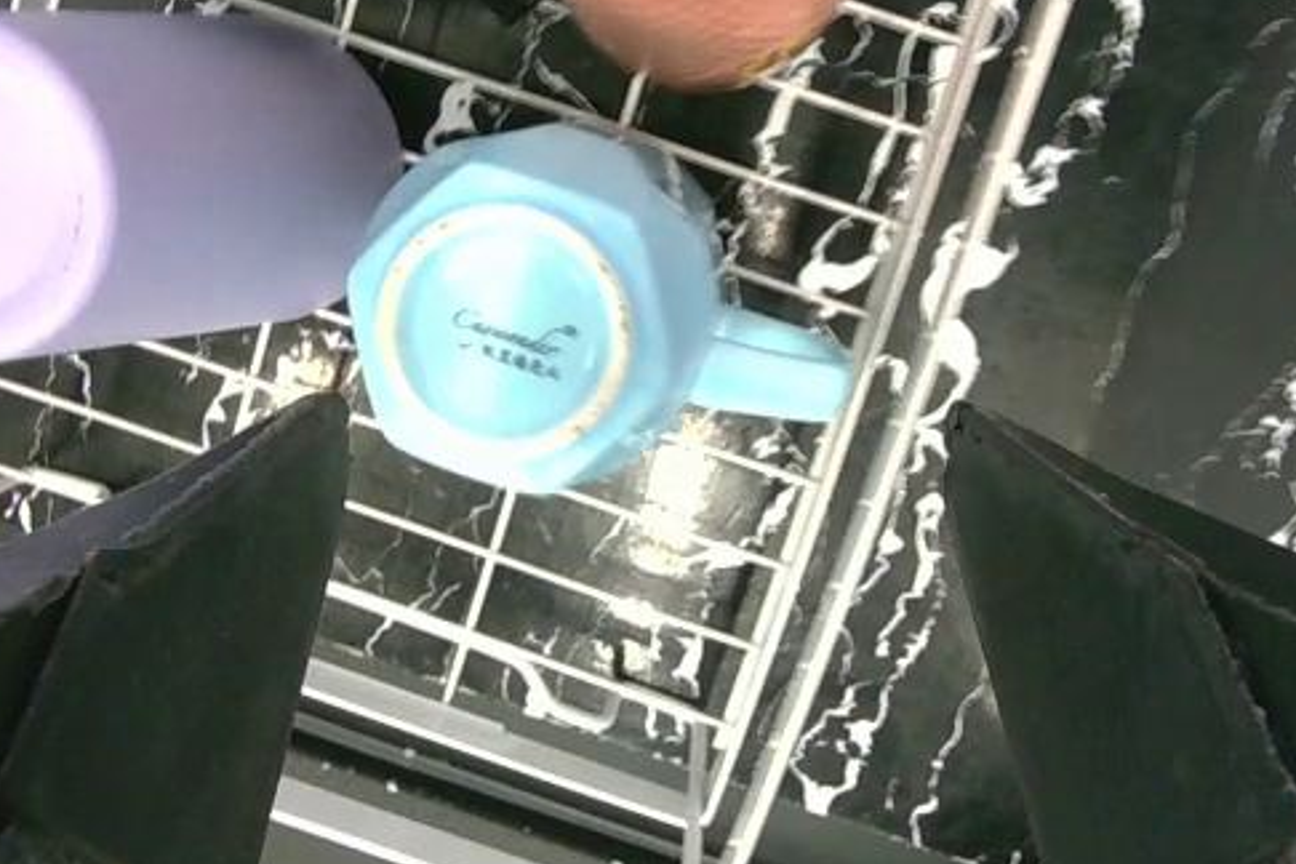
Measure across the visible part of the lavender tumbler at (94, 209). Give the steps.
Physical size ~ 6.4 cm
Edge pixels: (94, 14), (94, 345)
Apparent size = 345 - 14 = 331 px
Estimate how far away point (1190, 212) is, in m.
0.332
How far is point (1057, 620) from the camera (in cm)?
10.7
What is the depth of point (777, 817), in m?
0.371
